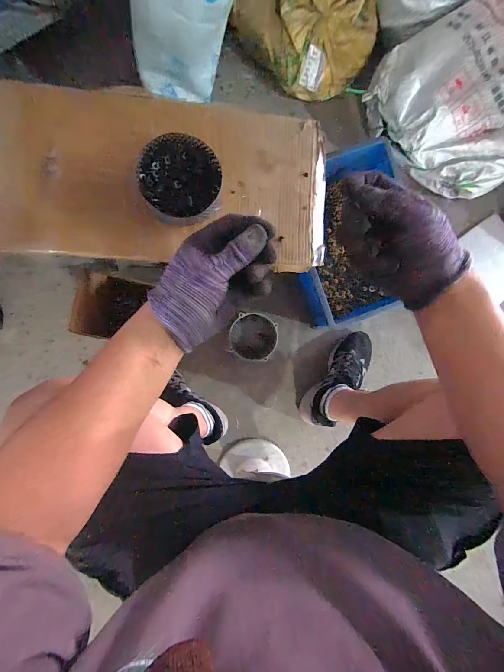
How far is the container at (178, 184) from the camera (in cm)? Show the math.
Edge pixels: (178, 133), (178, 225)
True size: about 15.3 cm
Apparent size = 225 - 133 = 92 px
Focal length: about 290 px
Depth = focal length * true size / apparent size = 290 * 15.3 / 92 = 48.2 cm
